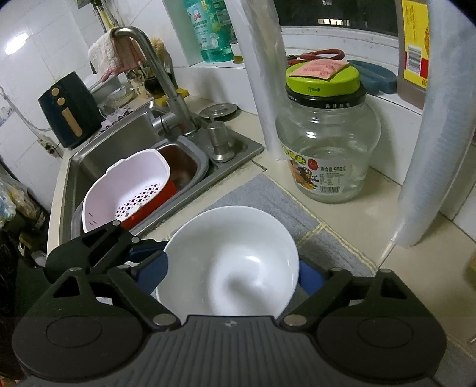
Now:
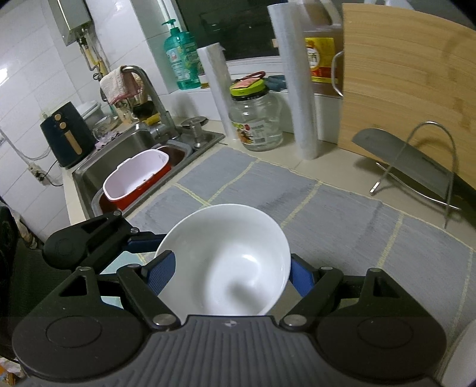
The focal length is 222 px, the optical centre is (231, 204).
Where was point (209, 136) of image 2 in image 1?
[238, 144]
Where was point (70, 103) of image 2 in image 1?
[74, 73]
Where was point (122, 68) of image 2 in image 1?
[114, 30]
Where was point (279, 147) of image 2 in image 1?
[355, 200]
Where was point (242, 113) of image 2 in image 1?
[305, 132]
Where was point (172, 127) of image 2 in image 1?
[186, 117]
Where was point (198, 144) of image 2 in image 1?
[219, 157]
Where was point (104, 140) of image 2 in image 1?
[110, 119]
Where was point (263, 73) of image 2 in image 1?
[341, 53]
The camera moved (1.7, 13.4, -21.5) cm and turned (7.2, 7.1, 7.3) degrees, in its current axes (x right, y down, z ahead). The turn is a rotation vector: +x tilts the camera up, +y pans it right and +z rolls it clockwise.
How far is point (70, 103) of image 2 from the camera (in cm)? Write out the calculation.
In image 1: (74, 73)
Lens distortion: too large to triangulate
Depth ≈ 80.2 cm
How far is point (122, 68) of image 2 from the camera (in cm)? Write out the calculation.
In image 1: (114, 30)
Lens distortion: too large to triangulate
Depth ≈ 51.3 cm
